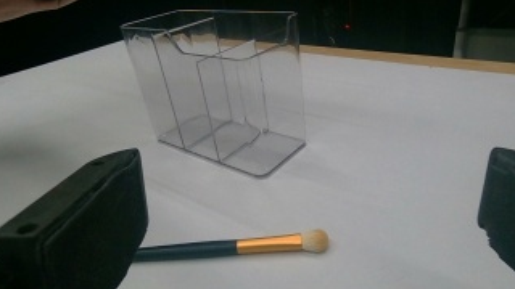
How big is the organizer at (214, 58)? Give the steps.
True size ≈ 12.7 cm
Edge pixels: (208, 9), (220, 163)
Size in the image = √((220 − 208)² + (163 − 9)²) = 154 px
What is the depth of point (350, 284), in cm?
16.4
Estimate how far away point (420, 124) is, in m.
0.291
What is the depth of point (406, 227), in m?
0.192
